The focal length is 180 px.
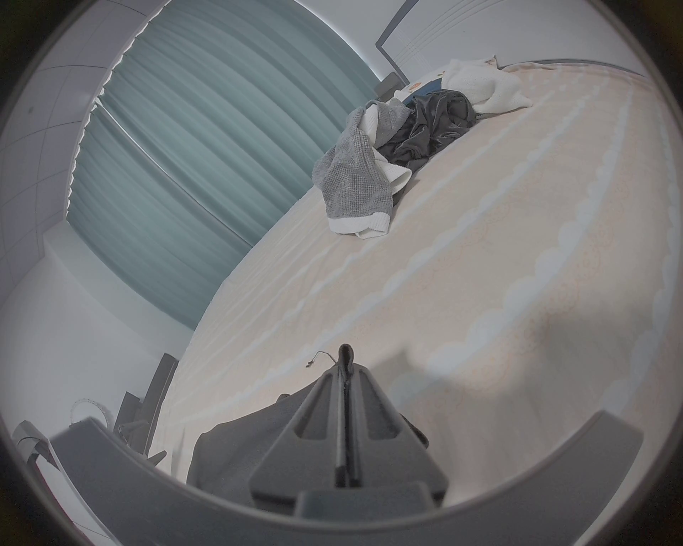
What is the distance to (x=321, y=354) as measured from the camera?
0.520ft

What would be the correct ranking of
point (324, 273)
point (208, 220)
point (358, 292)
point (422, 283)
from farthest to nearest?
point (208, 220) → point (324, 273) → point (358, 292) → point (422, 283)

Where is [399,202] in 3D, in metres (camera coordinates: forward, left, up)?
(0.230, -0.077, 0.094)

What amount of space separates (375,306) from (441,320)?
5.7cm

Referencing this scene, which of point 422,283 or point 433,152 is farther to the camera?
point 433,152

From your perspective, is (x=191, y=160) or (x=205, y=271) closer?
(x=191, y=160)

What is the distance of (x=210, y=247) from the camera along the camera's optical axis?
150.3cm

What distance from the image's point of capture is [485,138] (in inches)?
7.14

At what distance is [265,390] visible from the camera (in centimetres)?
17.5

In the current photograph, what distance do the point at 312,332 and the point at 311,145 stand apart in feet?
4.73

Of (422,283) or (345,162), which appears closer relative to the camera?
(422,283)

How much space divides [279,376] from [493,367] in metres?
0.19

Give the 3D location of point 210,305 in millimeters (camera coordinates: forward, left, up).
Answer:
(1072, 875, -216)

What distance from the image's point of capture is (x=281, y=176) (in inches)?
50.83

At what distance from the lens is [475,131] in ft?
0.69

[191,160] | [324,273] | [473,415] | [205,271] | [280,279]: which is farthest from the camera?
[205,271]

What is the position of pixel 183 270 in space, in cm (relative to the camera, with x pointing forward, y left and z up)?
(156.5, 163.8, 3.4)

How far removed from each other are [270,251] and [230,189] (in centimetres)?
109.6

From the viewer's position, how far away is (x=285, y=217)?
95.6 cm

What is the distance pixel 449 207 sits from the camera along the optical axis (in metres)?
0.16

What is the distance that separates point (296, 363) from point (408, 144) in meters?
0.32

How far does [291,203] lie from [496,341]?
1.55 m

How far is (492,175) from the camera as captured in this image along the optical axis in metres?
0.14
